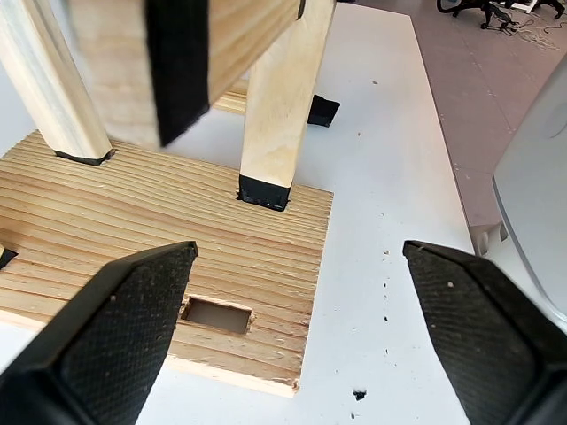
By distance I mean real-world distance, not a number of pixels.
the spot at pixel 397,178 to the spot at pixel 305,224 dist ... 131 mm
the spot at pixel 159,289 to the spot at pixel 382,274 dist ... 168 mm
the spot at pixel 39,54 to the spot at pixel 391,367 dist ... 278 mm
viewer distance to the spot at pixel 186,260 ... 91 mm
